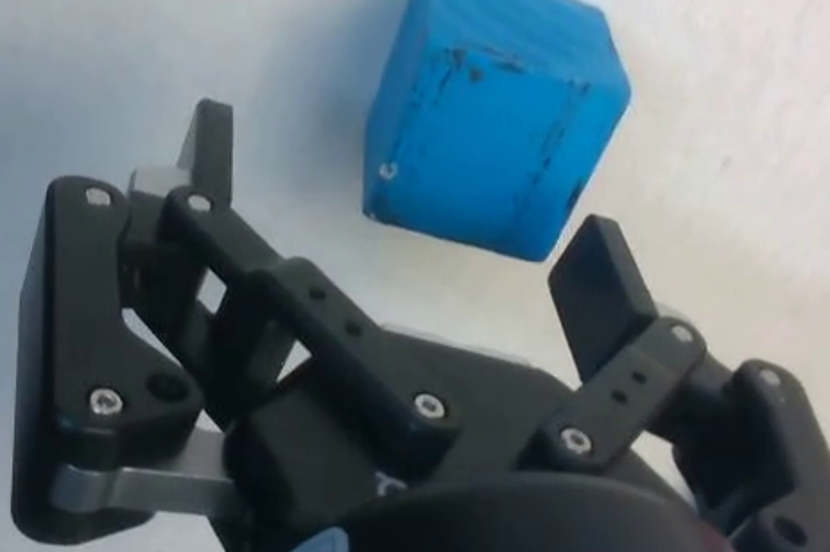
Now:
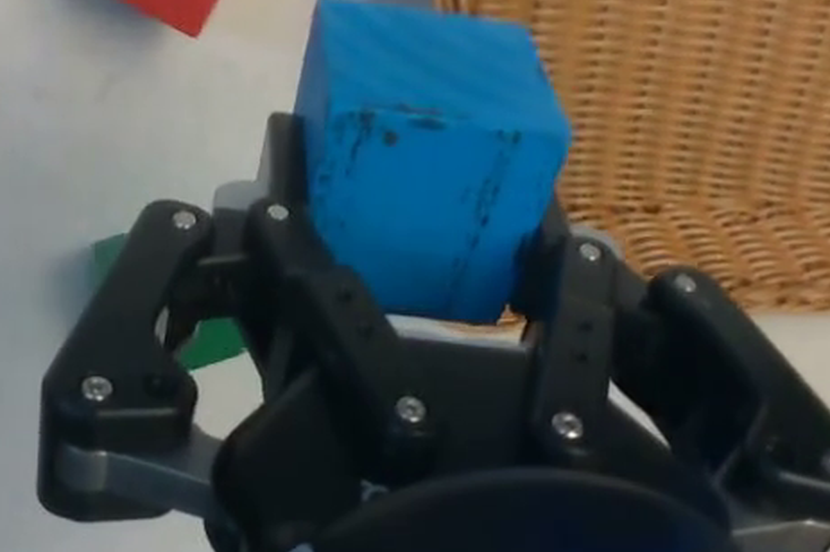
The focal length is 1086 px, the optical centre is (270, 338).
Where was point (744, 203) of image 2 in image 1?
out of view
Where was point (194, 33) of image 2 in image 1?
out of view
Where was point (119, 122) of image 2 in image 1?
out of view
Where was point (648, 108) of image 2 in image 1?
out of view
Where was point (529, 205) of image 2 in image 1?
moved
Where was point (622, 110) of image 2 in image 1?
out of view
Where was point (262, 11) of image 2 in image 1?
out of view
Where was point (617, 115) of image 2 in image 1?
out of view
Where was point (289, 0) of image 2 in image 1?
out of view
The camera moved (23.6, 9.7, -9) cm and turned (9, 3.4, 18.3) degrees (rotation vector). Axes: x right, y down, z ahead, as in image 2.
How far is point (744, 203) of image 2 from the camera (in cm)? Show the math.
Match in image 1: out of view, so can't triangulate
Depth by eye ≈ 50.8 cm
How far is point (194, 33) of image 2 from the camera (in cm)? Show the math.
Match in image 1: out of view, so can't triangulate
Depth by eye ≈ 39.4 cm
